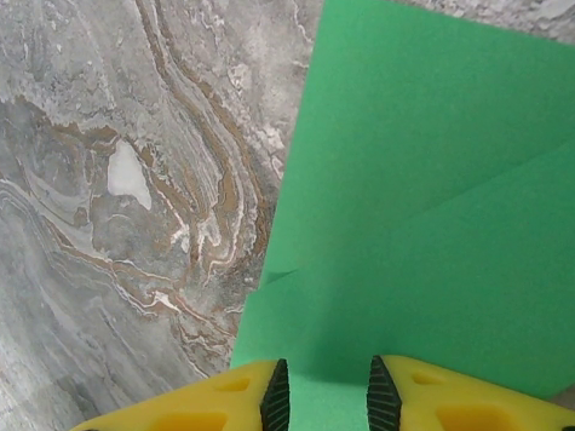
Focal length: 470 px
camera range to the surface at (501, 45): 0.067 metres
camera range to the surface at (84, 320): 0.175 metres
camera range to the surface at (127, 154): 0.136 metres
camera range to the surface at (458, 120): 0.073 metres
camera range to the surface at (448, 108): 0.074 metres
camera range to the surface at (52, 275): 0.184 metres
